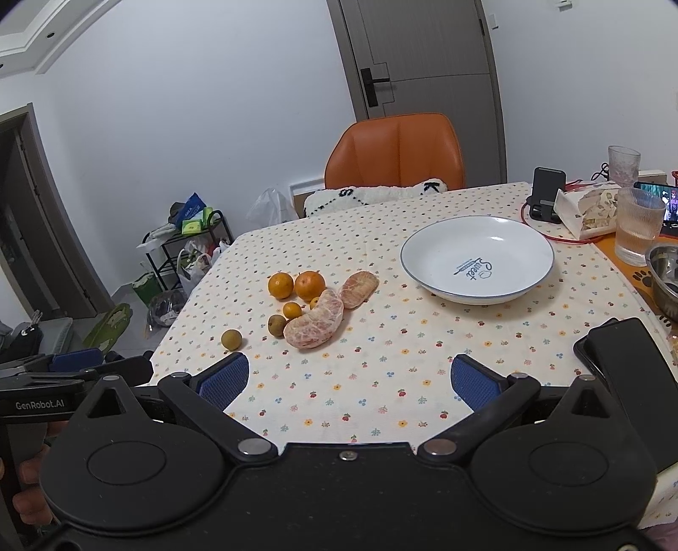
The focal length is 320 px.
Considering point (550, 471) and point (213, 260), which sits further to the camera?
point (213, 260)

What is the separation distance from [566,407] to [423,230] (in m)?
0.42

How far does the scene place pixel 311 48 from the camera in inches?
56.94

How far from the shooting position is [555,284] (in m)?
0.35

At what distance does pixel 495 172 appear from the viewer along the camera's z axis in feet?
5.87

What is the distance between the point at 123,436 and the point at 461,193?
0.72 metres

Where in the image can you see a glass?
(638, 225)

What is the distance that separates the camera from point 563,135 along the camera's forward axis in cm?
101.5

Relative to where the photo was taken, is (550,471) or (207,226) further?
(207,226)

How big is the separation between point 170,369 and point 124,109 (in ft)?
7.31

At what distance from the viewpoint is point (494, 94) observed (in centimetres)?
151.4

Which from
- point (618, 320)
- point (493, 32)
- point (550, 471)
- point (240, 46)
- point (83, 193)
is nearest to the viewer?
point (550, 471)

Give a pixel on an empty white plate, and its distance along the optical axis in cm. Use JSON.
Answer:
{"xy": [477, 259], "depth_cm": 42.6}

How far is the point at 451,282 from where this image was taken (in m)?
0.40

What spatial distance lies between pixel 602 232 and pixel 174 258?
2401 millimetres

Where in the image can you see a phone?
[632,382]

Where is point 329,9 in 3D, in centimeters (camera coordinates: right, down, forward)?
(-11.2, -153.2, 129.5)

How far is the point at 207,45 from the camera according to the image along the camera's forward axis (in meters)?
1.39

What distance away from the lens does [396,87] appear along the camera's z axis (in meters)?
1.55

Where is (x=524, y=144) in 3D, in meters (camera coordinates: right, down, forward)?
(0.953, -0.735, 1.413)
